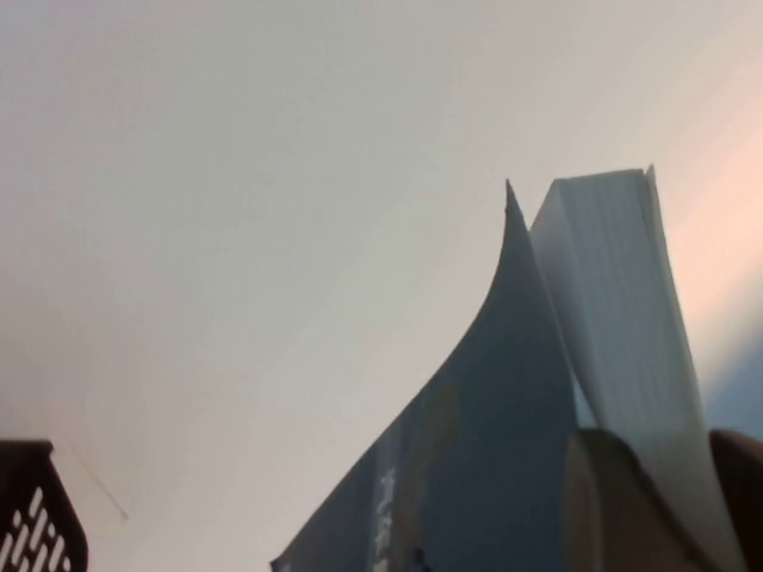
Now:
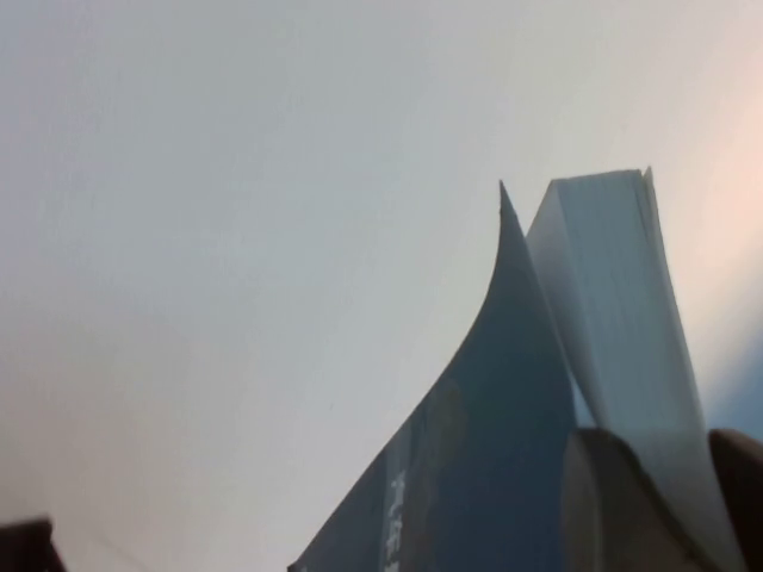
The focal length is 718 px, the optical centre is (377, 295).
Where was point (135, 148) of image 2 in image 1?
[198, 82]
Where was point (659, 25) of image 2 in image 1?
[675, 51]
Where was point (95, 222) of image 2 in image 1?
[150, 145]
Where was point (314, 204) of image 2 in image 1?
[346, 162]
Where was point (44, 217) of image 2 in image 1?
[105, 132]
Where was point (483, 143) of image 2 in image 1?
[505, 132]
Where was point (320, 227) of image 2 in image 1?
[347, 185]
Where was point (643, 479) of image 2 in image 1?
on the gripper
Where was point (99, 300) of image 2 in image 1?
[137, 220]
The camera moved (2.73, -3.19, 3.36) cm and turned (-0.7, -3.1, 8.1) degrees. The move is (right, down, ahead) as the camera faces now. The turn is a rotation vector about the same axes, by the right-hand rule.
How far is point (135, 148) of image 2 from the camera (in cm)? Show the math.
In image 1: (198, 82)
Lens distortion: small
With the camera's turn undone = (198, 82) rotated by (0.7, 3.1, -8.1) degrees = (210, 100)
Parallax in x = 210 - 135 = 75 px
Pixels from centre = 210 - 377 = -167 px
Depth = (focal length * move right - pixels from centre * move ahead) / parallax = (718 * 2.73 - (-167) * 3.36) / 75 = (1960.14 - (-561.12)) / 75 = 2521.26 / 75 = 33.6 cm
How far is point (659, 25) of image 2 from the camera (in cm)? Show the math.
In image 1: (675, 51)
Lens distortion: small
With the camera's turn undone = (675, 51) rotated by (0.7, 3.1, -8.1) degrees = (684, -8)
Parallax in y = -8 - 25 = -33 px
Pixels from centre = -8 - 295 = -303 px
Depth = (focal length * move down - pixels from centre * move ahead) / parallax = (718 * (-3.19) - (-303) * 3.36) / (-33) = (-2290.42 - (-1018.08)) / (-33) = -1272.34 / (-33) = 38.6 cm
